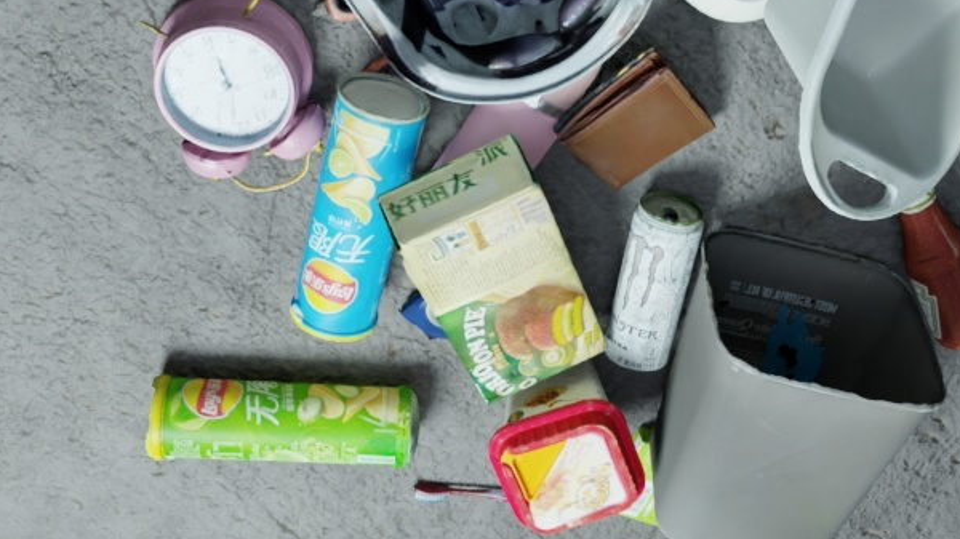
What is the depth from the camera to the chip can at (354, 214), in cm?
114.4
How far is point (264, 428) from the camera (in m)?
1.21
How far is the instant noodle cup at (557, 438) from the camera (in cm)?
125.7
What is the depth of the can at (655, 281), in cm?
122.8
